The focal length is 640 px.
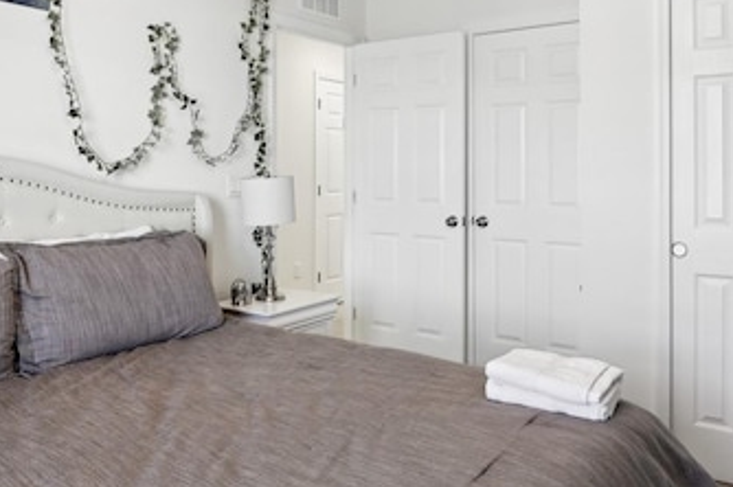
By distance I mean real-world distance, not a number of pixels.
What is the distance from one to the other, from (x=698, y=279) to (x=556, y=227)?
106 centimetres

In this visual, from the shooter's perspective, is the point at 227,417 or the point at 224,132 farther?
the point at 224,132

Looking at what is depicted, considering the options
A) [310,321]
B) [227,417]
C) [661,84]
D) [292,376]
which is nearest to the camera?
[227,417]

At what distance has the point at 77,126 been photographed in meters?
2.66

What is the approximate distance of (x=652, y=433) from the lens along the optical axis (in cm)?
171

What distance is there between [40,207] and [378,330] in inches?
93.1

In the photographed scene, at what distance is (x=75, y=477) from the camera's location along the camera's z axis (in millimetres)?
1380

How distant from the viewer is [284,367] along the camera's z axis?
6.84 ft

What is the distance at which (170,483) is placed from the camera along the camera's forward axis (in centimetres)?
135

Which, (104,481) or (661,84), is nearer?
(104,481)

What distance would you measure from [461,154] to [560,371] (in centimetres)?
230

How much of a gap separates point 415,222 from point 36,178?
88.7 inches

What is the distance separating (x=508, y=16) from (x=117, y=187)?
96.1 inches

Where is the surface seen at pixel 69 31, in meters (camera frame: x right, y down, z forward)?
(-1.26, -0.90, 2.61)

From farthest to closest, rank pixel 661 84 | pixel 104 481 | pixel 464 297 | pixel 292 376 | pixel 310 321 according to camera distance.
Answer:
pixel 464 297 → pixel 310 321 → pixel 661 84 → pixel 292 376 → pixel 104 481

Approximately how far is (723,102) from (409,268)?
2.09 meters

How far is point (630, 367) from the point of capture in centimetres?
285

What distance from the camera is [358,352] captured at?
2.24m

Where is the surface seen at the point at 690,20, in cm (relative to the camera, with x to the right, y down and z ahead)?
(135, -94, 258)

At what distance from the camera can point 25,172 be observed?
8.06 ft

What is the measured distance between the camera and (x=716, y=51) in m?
2.55

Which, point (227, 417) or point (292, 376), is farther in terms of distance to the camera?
point (292, 376)

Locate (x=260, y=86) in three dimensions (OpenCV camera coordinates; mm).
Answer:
(-601, -894, 3517)
